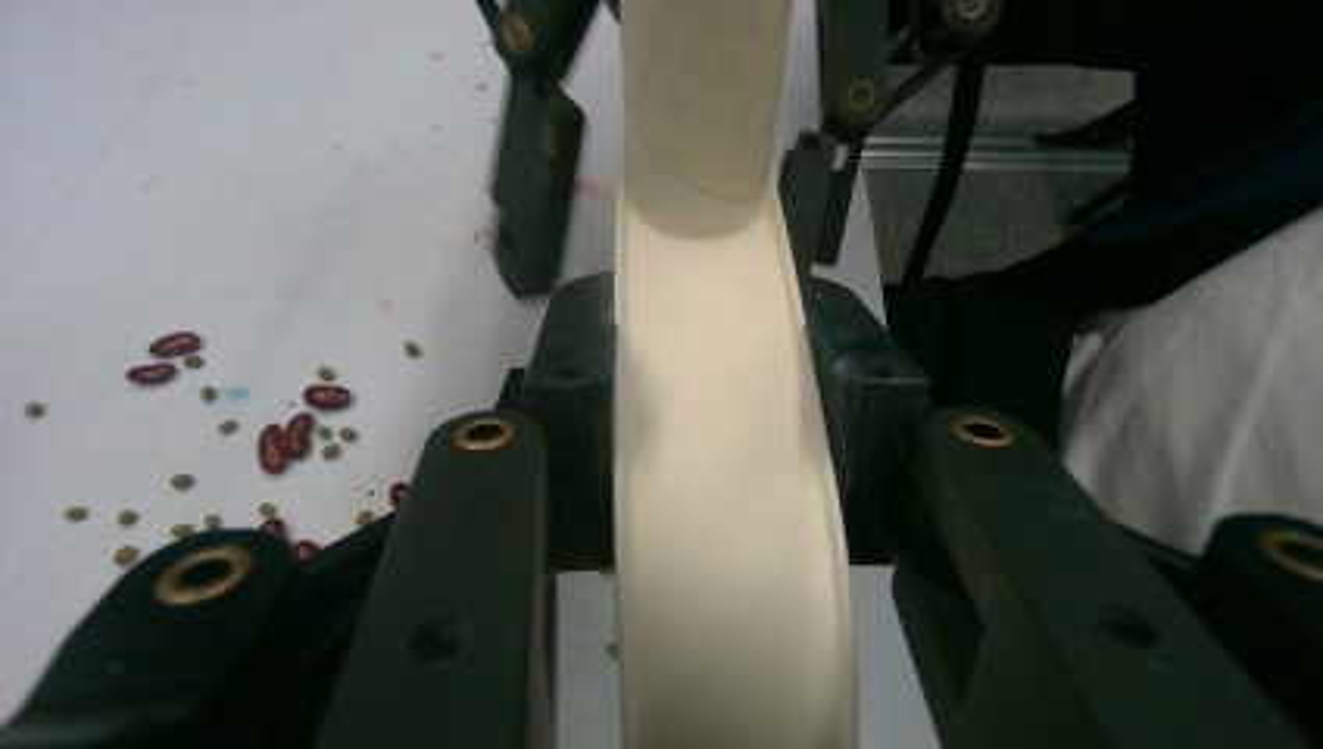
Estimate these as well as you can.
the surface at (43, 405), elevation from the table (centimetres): 0.0
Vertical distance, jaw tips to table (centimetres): 10.6
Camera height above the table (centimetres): 19.4
